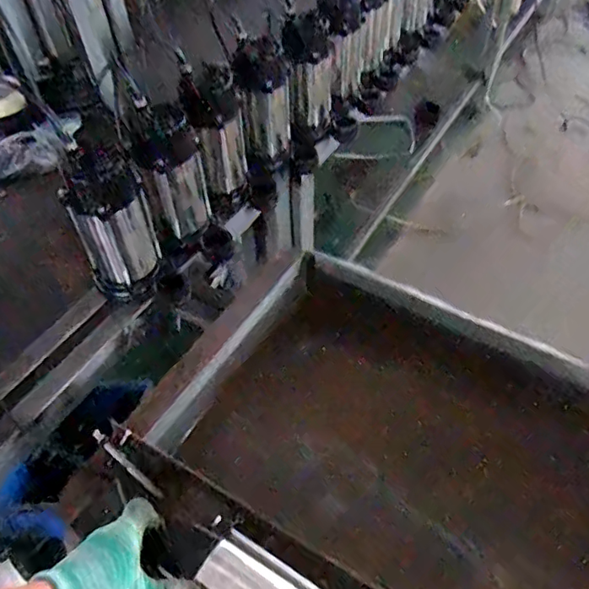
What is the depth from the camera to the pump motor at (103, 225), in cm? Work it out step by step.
Opposite edges: (76, 149), (141, 297)
Physical span across the view ≈ 25.1 cm
Apparent span = √((141 - 76)² + (297 - 149)²) = 162 px
Focal length ≈ 540 px
Depth = focal length · physical span / apparent span = 540 · 25.1 / 162 = 83.7 cm
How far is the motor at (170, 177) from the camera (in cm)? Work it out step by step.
Opposite edges: (140, 100), (205, 225)
Physical span across the view ≈ 22.8 cm
Apparent span = √((205 - 140)² + (225 - 100)²) = 141 px
Depth = focal length · physical span / apparent span = 540 · 22.8 / 141 = 87.3 cm
